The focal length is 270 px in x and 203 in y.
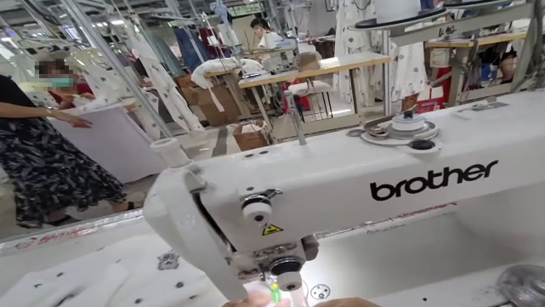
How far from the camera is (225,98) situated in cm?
372.1

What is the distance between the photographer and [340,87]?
2.88 m

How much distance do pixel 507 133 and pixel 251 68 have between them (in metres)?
3.13

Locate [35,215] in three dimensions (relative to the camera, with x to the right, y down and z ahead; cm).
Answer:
(-142.0, 52.7, 184.7)

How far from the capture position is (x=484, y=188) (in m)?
0.16

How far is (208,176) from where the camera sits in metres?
0.18

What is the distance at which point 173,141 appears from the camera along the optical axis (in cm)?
18.5

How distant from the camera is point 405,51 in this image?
7.241 feet

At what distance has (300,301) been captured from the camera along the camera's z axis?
26.0cm

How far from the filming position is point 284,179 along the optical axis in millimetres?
163

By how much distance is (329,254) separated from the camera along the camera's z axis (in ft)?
1.03

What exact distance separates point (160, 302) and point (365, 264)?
0.24 meters

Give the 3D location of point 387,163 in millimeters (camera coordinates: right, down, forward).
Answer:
(71, 8, 156)

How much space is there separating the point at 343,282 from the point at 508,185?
21.8 centimetres

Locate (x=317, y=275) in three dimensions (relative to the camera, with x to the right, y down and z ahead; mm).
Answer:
(52, 196, 288)
